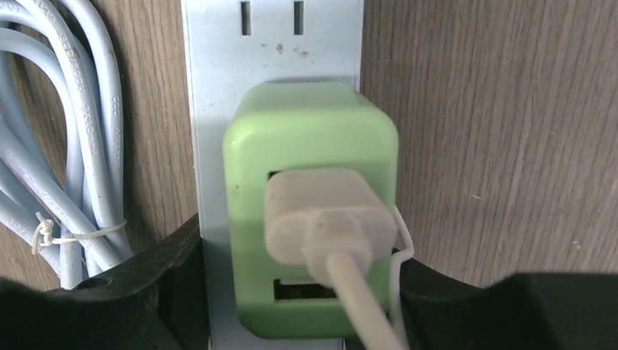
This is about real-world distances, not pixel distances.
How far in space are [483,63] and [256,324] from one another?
0.111 metres

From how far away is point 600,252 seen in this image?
0.156 meters

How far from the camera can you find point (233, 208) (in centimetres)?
7.7

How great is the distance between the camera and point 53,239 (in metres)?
0.125

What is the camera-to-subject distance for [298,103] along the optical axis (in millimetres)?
77

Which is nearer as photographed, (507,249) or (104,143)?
(104,143)

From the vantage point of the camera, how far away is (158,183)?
146mm

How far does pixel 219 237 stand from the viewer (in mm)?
106

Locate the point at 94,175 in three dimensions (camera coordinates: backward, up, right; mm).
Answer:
(-128, 0, -78)

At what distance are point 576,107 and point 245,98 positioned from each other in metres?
0.119

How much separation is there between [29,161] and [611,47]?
19.9cm

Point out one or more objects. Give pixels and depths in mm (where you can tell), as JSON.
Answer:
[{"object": "green adapter", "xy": [311, 134], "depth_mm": 72}, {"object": "pale blue power strip", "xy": [269, 41], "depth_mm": 95}, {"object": "white cable", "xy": [328, 220]}, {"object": "table", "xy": [507, 134], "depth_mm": 138}]

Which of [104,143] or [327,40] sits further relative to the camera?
[104,143]

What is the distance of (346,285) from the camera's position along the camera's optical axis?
0.204 ft

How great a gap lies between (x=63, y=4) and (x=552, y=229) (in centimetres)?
20.0

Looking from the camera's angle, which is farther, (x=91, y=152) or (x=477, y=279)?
(x=477, y=279)

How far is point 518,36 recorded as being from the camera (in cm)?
12.6

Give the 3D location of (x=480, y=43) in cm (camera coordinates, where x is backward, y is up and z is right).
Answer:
(-12.6, 4.4, 5.7)
